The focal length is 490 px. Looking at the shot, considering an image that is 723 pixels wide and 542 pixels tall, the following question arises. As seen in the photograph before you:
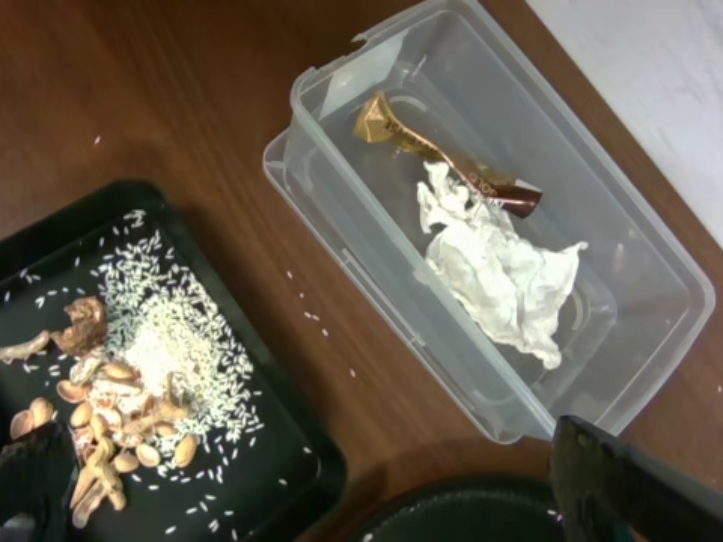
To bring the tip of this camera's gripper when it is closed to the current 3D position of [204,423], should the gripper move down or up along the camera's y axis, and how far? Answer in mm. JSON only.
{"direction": "down", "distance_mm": 76}

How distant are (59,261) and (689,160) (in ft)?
1.97

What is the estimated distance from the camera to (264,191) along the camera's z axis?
0.41 metres

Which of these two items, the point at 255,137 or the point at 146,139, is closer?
the point at 146,139

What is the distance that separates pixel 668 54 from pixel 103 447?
23.59 inches

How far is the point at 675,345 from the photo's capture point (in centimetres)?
37.4

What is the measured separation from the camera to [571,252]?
43.9cm

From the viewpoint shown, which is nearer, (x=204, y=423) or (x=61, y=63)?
(x=204, y=423)

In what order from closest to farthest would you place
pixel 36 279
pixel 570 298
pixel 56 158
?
pixel 36 279 < pixel 56 158 < pixel 570 298

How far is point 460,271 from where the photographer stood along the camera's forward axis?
42.7 cm

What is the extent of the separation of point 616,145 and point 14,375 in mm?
601

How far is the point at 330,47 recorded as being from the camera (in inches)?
18.24

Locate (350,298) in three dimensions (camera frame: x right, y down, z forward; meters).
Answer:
(-0.010, 0.023, 0.407)

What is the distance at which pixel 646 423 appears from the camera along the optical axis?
47.2cm

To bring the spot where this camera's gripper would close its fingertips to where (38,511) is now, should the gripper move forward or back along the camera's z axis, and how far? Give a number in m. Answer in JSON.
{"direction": "back", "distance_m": 0.017}

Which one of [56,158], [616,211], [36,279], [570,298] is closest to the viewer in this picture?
[36,279]

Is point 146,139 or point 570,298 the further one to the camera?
point 570,298

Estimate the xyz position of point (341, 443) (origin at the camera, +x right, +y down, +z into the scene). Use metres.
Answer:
(-0.016, 0.133, 0.375)

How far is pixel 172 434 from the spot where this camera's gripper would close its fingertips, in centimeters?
27.9

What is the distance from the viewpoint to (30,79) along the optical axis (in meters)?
0.37

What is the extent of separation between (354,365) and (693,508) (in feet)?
1.10

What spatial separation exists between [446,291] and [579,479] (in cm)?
23.3

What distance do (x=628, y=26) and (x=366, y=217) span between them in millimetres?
367

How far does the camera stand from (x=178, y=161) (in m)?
0.39

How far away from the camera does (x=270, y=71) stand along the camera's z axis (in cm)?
43.6

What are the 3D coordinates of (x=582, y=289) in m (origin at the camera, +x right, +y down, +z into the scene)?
(0.204, 0.018, 0.474)

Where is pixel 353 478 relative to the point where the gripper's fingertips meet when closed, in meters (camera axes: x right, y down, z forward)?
(0.003, 0.124, 0.277)
